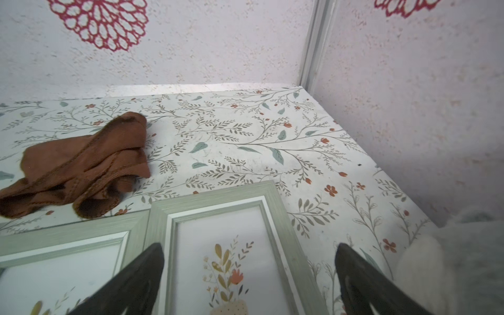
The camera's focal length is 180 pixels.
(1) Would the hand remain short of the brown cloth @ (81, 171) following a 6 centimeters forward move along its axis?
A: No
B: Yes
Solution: B
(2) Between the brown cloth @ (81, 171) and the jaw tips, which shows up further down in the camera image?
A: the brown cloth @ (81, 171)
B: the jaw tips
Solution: B
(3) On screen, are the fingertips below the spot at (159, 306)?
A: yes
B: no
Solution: B
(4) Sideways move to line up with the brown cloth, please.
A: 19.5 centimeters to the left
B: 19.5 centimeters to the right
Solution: A
